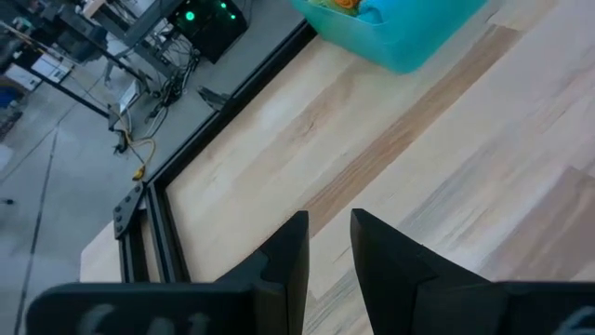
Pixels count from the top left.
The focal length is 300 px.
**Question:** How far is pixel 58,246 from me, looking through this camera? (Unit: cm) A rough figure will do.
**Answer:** About 214 centimetres.

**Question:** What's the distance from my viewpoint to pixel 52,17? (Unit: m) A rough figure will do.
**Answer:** About 2.33 metres.

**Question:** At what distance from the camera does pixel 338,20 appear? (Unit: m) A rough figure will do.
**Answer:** About 0.30 metres.

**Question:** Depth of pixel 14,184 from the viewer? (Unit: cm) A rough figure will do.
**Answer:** About 340 centimetres.

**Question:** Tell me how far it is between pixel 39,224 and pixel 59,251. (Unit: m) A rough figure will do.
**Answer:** About 0.69 metres.

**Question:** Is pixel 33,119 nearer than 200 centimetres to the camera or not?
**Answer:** No.

